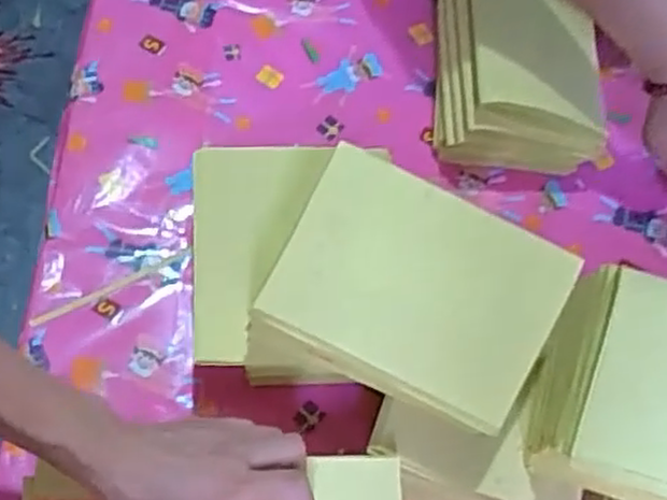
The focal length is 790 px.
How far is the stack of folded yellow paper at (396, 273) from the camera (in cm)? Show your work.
Edges: (291, 235), (538, 359)
True size ~ 17.3 cm
Size in the image = sqrt((538 - 291)**2 + (359 - 235)**2) = 276 px
Distance = focal length * true size / size in the image = 790 * 17.3 / 276 = 49.5 cm
